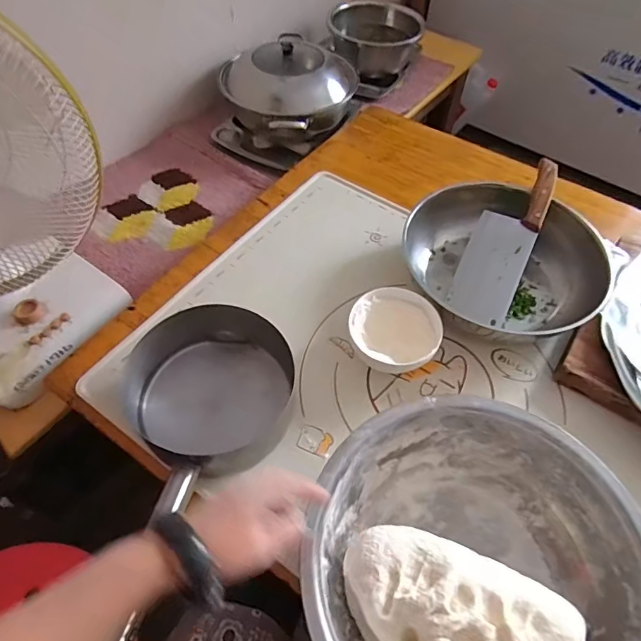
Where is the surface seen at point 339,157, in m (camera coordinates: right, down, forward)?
(0.040, -0.336, 0.974)

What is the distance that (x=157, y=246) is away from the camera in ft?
2.975

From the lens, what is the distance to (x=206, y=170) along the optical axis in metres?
1.040

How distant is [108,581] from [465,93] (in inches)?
72.68

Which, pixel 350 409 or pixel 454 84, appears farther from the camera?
pixel 454 84

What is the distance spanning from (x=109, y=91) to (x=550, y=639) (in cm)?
117.2

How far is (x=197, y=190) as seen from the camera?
1.007 meters

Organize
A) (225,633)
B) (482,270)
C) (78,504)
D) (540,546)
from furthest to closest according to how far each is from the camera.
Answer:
(78,504)
(482,270)
(540,546)
(225,633)

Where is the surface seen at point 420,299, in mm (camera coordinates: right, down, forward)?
(144, -30, 683)

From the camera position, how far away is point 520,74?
1.684m

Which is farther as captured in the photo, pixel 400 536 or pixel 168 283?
pixel 168 283

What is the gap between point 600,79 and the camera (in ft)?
5.072

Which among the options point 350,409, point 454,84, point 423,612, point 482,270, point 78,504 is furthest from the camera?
point 454,84

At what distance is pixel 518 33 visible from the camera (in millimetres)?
1618

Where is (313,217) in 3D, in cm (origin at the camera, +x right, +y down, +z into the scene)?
(-1.3, -19.0, 87.1)

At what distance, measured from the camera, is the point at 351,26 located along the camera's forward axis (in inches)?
49.94

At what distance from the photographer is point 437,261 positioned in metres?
0.827

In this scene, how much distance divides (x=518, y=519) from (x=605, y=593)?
0.350 feet

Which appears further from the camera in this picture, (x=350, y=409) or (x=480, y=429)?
(x=350, y=409)

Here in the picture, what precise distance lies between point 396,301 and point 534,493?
303mm

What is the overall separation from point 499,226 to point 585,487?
413mm

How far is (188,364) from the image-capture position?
0.657 metres

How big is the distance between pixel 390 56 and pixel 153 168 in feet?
2.215
